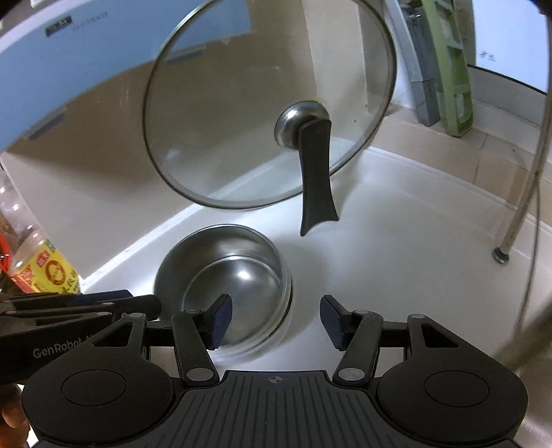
Is the surface at (281,65) in front of the surface at (370,176), as seen from the camera? Yes or no? Answer: Yes.
From the camera's point of view, is the surface at (437,397) or the surface at (258,77) farther away? Answer: The surface at (258,77).
What distance is the surface at (347,118) from the camera at? (Unit: centimetres) Answer: Approximately 40.2 cm.
How much larger is the depth of the surface at (434,55) than that of the surface at (141,332)? (Unit: centimetres) Answer: Approximately 16.2 cm.
